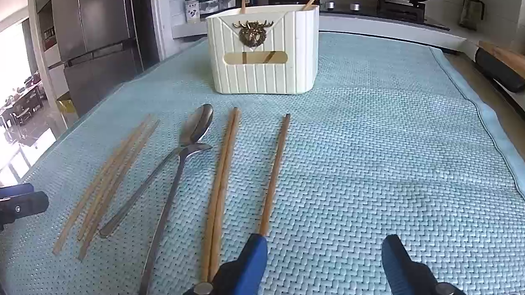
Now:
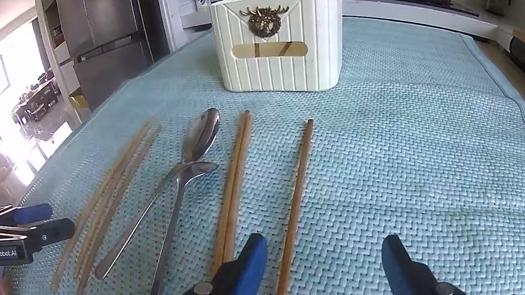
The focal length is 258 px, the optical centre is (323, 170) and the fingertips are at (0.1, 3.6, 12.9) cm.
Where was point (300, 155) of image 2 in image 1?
[278, 140]
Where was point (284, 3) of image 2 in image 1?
[269, 18]
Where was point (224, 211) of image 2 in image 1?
[216, 180]
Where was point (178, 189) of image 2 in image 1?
[179, 164]
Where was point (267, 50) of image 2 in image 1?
[253, 58]
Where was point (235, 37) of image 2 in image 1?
[227, 46]
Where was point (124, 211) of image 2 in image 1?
[127, 186]
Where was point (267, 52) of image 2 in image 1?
[253, 60]
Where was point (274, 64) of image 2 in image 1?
[258, 70]
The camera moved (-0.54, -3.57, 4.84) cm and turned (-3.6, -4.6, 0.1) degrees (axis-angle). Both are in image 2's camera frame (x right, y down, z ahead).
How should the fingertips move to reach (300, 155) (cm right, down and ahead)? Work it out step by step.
In image 1: (278, 140)
Lens distortion: small
Corrected for the turn = (278, 140) rotated by (3.6, 4.6, -0.1) degrees = (299, 124)
Parallax in y = 124 - 155 = -31 px
Pixels from centre = 124 - 170 = -46 px
Depth = (focal length * move down - pixels from centre * move ahead) / parallax = (258 * (-3.57) - (-46) * 4.84) / (-31) = (-921.06 - (-222.64)) / (-31) = -698.42 / (-31) = 22.5 cm
Right of the camera = (x - centre x) * depth / focal length = (300 - 323) * 22.5 / 258 = -2.0 cm
Down from the camera = (y - centre y) * depth / focal length = (155 - 170) * 22.5 / 258 = -1.3 cm
From the fingertips = (right, down, depth) - fingertips = (-2.0, -1.3, 22.5) - (0.1, 3.6, 12.9) = (-2.1, -4.9, 9.6) cm
Between the fingers? no
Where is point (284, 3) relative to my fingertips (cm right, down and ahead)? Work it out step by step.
In image 1: (269, 18)
Lens distortion: too large to triangulate
Depth ≈ 23.4 cm
Right of the camera ≈ -4.3 cm
Down from the camera ≈ -18.1 cm
From the fingertips = (right, down, depth) - fingertips = (-4.3, -18.1, 23.4) - (0.1, 3.6, 12.9) = (-4.4, -21.7, 10.5) cm
Between the fingers? no
